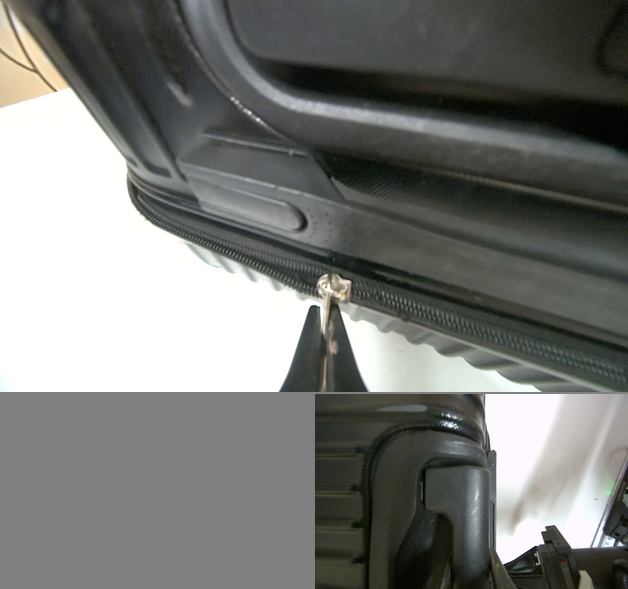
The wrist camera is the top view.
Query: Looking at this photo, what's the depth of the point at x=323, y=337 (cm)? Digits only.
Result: 7.9
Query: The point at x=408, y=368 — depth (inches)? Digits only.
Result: 6.3
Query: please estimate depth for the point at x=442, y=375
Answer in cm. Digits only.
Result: 15.7
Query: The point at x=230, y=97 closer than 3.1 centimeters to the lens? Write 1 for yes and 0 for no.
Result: 0
